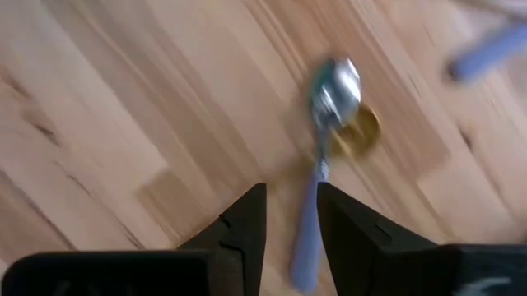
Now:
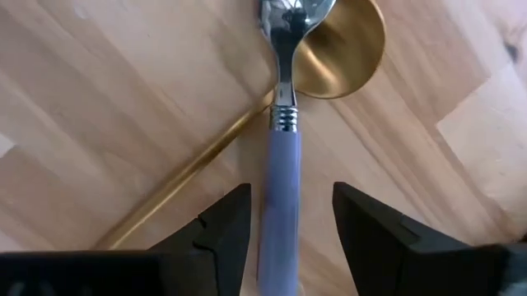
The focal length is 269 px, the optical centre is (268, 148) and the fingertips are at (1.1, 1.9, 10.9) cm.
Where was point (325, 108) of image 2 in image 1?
[347, 169]
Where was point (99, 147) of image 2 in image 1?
[211, 174]
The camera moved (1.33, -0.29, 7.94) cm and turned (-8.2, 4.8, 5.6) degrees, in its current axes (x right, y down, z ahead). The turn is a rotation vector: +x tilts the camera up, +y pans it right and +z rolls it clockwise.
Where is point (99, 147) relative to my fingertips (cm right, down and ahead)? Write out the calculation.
In image 1: (211, 174)
Lens distortion: small
Without the rotation = (211, 174) rotated by (8.2, -4.8, -5.6) degrees = (188, 142)
Parallax in x = 188 - 99 = 89 px
Pixels from centre = 188 - 268 = -80 px
Depth = (focal length * move right - pixels from centre * move ahead) / parallax = (269 * 1.33 - (-80) * 7.94) / 89 = (357.77 - (-635.2)) / 89 = 992.97 / 89 = 11.2 cm
Right of the camera = (x - centre x) * depth / focal length = (99 - 268) * 11.2 / 269 = -7.0 cm
Down from the camera = (y - centre y) * depth / focal length = (147 - 148) * 11.2 / 269 = 0.0 cm
Offset = (right, down, depth) - fingertips = (-7.0, 0.0, 11.2) - (1.1, 1.9, 10.9) = (-8.1, -1.9, 0.3) cm
If I closed now, would that point be between the fingertips? no
